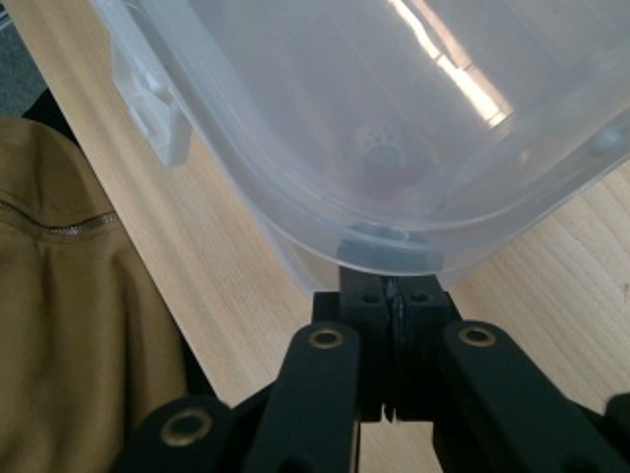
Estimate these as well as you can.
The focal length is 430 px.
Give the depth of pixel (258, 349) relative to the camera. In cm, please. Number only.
24.8
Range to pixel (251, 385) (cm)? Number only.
24.5
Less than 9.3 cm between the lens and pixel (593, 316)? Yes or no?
No
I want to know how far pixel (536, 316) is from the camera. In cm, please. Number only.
22.0
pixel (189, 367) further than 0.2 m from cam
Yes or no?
Yes
